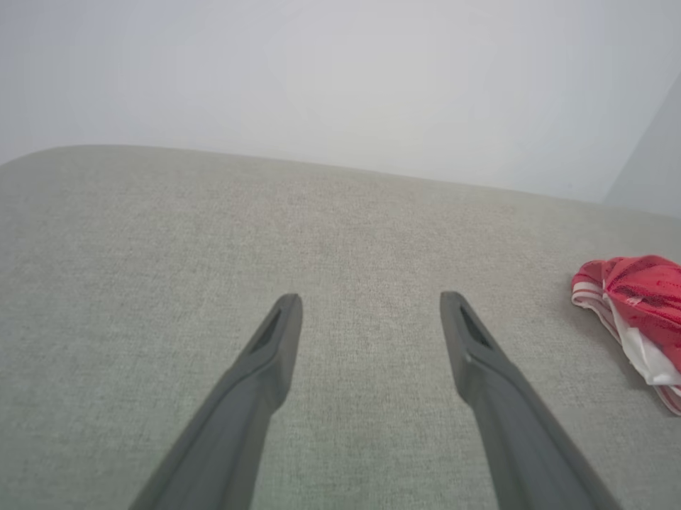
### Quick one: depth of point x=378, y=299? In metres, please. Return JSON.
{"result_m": 0.242}

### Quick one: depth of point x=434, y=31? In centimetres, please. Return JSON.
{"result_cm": 51.5}

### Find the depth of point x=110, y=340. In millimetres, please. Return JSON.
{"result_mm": 206}

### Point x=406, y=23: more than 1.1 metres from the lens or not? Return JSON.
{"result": false}

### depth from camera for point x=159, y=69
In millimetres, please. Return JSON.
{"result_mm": 543}

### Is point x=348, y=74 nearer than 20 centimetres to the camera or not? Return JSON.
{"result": false}

